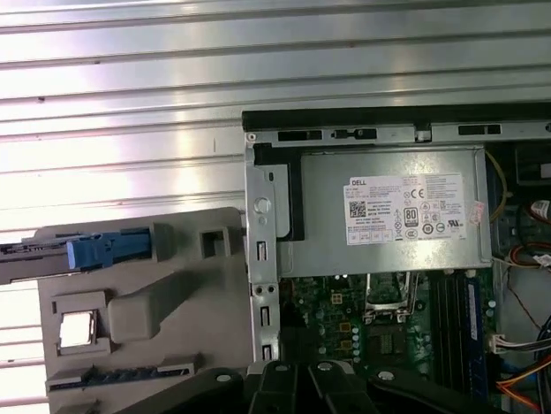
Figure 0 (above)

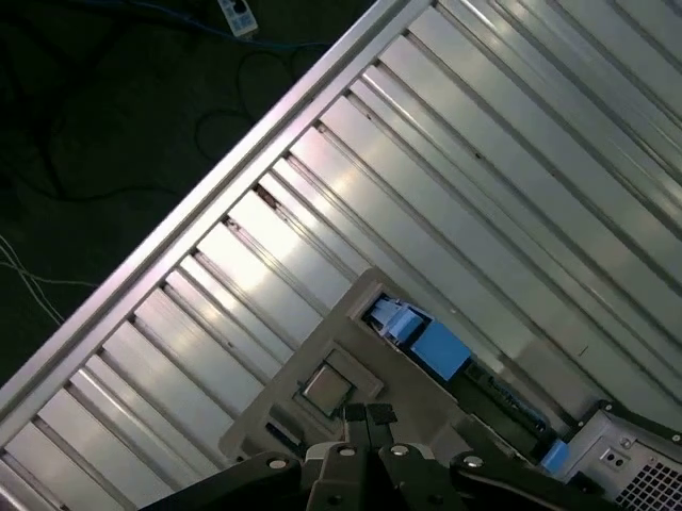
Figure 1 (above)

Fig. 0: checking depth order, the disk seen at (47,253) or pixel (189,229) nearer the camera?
From the camera's viewpoint, the closer of the disk seen at (47,253) and pixel (189,229) is the disk seen at (47,253).

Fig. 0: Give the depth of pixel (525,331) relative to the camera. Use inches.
The range from the camera to pixel (525,331) is 14.9 inches.

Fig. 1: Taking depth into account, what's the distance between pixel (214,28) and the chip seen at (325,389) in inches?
From pixel (214,28) to the chip seen at (325,389) it is 48.0 inches.

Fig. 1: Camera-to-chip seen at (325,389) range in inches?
From the lens, the chip seen at (325,389) is about 14.1 inches away.

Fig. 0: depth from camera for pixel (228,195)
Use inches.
Seen from the camera, pixel (228,195) lies at a depth of 14.9 inches.

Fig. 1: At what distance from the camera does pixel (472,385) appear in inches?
Pixel (472,385) has a depth from the camera of 8.8 inches.

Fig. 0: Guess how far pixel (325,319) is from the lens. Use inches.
The camera is separated from pixel (325,319) by 14.0 inches.

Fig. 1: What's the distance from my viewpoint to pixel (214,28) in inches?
The estimated depth of pixel (214,28) from the camera is 48.1 inches.

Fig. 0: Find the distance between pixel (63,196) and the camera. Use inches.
The distance between the lens and pixel (63,196) is 14.8 inches.

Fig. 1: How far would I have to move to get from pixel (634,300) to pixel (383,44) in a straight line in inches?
Pixel (634,300) and pixel (383,44) sit about 13.2 inches from each other.

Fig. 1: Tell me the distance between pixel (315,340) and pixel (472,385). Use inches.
The real-world distance between pixel (315,340) and pixel (472,385) is approximately 6.7 inches.

